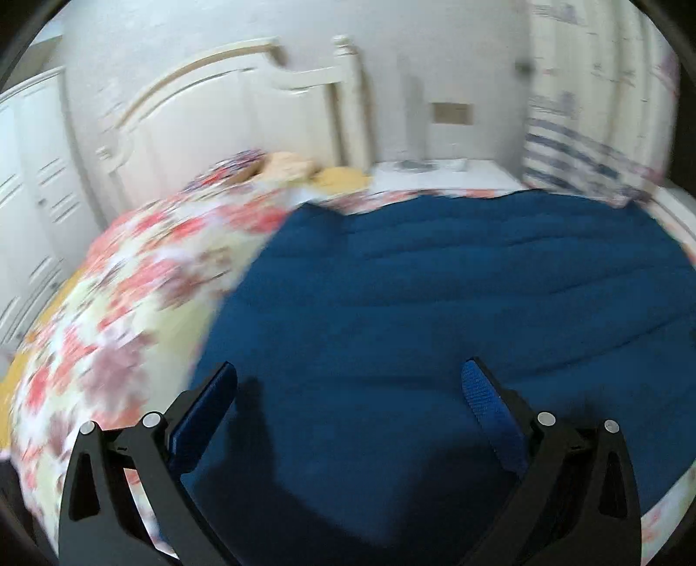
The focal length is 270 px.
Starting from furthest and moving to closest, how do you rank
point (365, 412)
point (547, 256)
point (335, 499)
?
1. point (547, 256)
2. point (365, 412)
3. point (335, 499)

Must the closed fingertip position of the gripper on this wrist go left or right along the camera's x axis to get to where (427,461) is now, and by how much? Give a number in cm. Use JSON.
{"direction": "right", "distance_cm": 2.9}

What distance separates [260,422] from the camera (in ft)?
0.340

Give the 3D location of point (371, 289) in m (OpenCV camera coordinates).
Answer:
(0.012, 0.001, 0.154)

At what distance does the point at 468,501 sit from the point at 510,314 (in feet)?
0.311

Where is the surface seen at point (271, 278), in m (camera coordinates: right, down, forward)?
(-0.053, -0.006, 0.175)

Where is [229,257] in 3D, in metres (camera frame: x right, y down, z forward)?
(-0.132, -0.032, 0.271)

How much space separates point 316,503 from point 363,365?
65 mm

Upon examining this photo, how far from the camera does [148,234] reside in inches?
11.30

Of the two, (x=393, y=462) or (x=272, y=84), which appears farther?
(x=272, y=84)

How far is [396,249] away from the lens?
178 mm

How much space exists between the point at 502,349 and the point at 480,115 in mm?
1118

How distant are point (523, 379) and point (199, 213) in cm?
38.2

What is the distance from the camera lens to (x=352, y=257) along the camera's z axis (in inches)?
7.09

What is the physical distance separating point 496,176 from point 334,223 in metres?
0.844

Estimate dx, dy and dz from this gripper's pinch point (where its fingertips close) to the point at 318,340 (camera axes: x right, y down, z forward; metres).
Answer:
(-0.016, -0.008, 0.003)

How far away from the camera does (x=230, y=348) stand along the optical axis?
135 mm

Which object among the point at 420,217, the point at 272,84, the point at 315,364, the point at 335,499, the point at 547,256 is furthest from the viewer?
the point at 272,84

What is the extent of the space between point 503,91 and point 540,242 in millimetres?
1074

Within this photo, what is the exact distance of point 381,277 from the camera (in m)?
0.160

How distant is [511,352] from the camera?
0.357 feet

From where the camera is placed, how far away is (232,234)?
0.299 meters

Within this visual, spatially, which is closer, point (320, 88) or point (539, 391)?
point (539, 391)

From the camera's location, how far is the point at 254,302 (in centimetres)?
16.1

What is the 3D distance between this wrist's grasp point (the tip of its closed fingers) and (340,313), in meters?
0.026

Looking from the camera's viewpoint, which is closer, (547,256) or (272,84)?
(547,256)

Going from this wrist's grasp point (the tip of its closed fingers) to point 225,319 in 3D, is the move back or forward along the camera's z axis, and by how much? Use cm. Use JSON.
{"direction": "forward", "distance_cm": 2.2}
